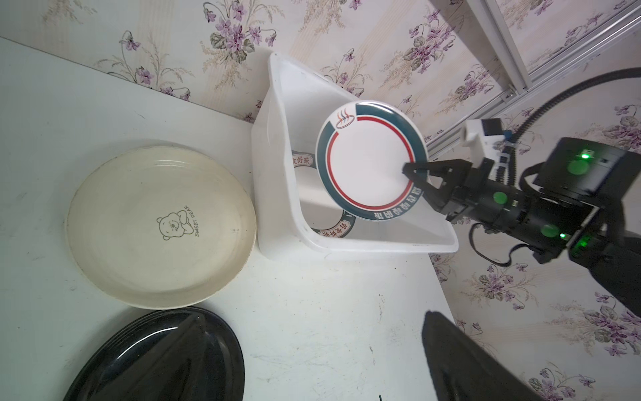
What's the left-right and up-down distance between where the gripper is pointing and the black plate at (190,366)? Left: 4.6 centimetres, then down: 0.2 centimetres.
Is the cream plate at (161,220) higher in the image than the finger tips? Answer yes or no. Yes.
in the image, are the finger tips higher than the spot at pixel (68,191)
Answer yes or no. No.
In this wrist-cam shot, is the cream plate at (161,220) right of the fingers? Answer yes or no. No.
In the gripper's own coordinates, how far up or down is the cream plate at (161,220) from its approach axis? Down: 6.7 centimetres.
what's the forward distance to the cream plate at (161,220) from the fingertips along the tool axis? 18.7 centimetres.
